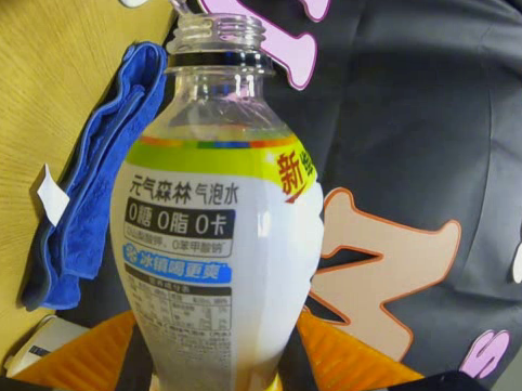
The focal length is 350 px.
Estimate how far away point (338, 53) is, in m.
0.696
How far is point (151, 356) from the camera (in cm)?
9.7
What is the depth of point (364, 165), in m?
0.649
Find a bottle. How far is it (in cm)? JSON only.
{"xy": [217, 190], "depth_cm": 7.5}
